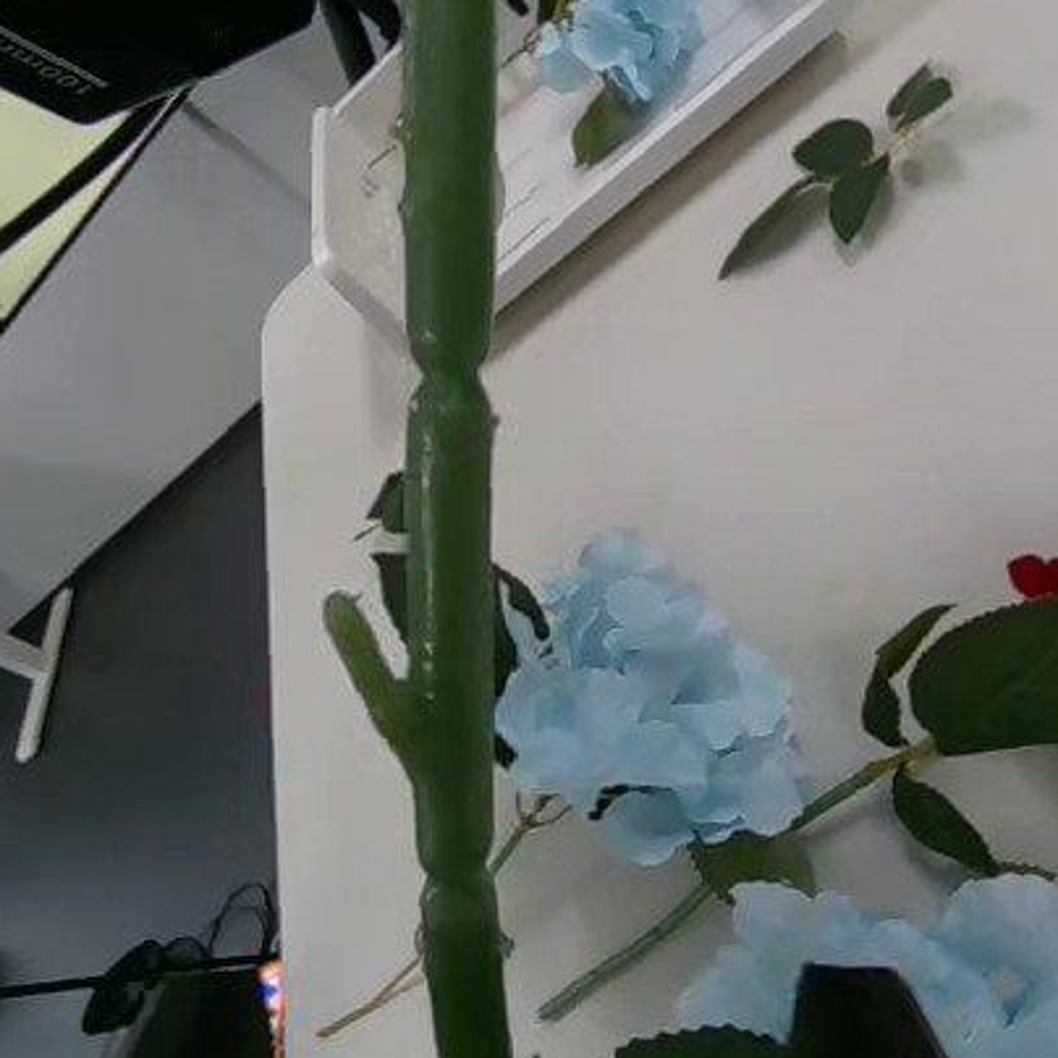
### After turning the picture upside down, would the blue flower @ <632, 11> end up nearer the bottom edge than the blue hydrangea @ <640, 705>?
Yes.

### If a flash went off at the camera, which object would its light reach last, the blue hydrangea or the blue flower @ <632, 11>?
The blue flower.

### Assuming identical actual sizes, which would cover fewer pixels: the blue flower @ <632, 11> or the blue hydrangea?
The blue flower.

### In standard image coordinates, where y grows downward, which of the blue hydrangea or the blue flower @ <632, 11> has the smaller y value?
The blue flower.

